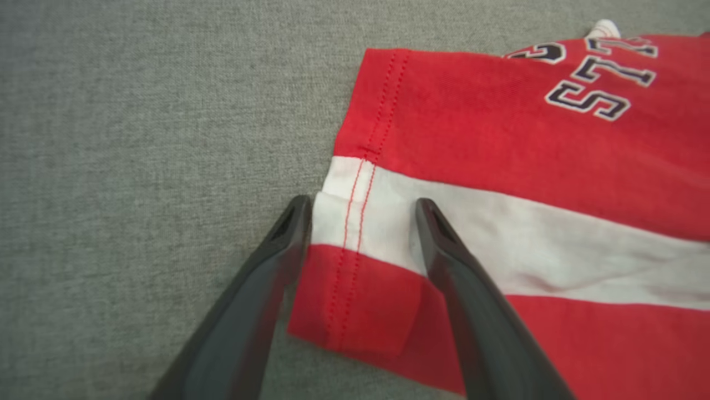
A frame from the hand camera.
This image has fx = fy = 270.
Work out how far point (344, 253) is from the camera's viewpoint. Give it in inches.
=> About 3.6 in.
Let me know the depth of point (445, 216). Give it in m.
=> Somewhere near 0.100 m.
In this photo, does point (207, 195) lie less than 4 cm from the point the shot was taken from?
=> nope
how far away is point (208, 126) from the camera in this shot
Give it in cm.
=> It's 9.3 cm away.
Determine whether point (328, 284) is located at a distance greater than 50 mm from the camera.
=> yep
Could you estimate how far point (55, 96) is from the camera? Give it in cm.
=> It's roughly 8.5 cm from the lens.
